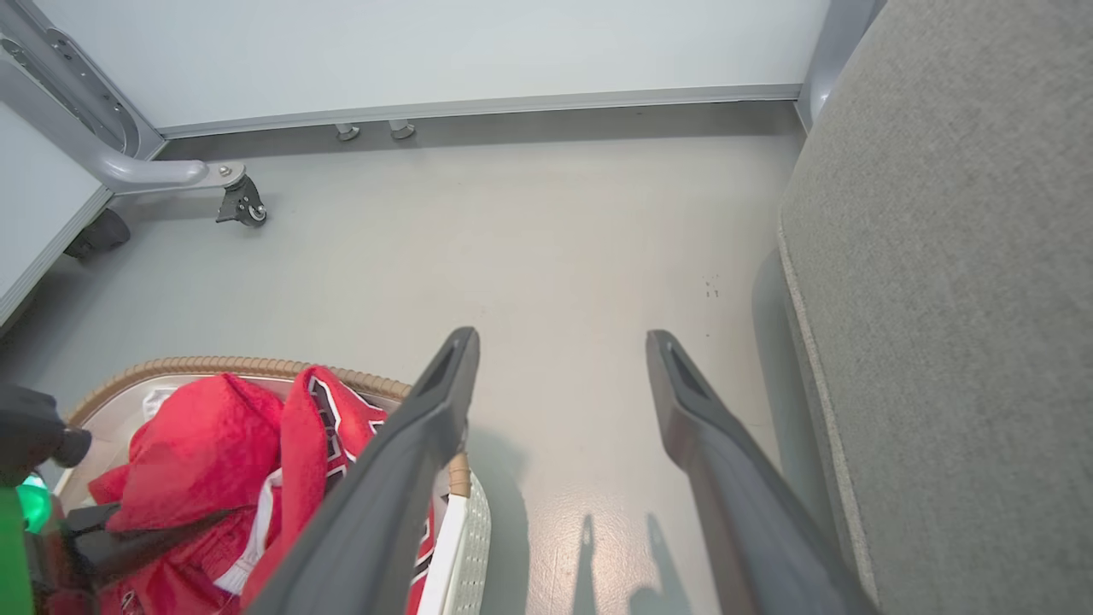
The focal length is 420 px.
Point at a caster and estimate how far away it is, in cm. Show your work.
Location: (241, 206)
Endpoints: (241, 222), (247, 176)
Size in the image = √((247 - 241)² + (222 - 176)²) = 46 px
Real size ≈ 6.1 cm
Distance = focal length × real size / size in the image = 420 × 6.1 / 46 = 55.7 cm
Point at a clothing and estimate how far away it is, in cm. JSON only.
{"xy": [244, 453], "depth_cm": 24.6}
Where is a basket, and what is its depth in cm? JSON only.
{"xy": [108, 415], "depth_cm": 27.7}
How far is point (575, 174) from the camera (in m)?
0.550
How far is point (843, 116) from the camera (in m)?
0.232
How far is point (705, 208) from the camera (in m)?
0.487
